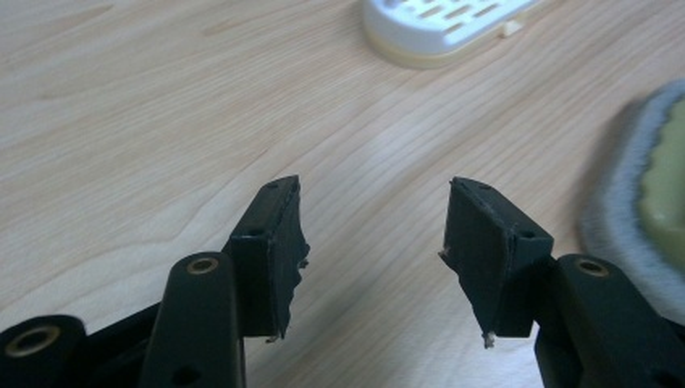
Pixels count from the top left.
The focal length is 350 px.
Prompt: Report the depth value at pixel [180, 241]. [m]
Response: 0.151 m

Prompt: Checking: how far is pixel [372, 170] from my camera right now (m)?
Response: 0.172 m

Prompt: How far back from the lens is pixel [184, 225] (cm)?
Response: 15.5 cm

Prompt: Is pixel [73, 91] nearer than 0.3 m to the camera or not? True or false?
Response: true

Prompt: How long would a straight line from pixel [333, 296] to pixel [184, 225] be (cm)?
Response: 7.3 cm

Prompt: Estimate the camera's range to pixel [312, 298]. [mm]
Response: 143 mm

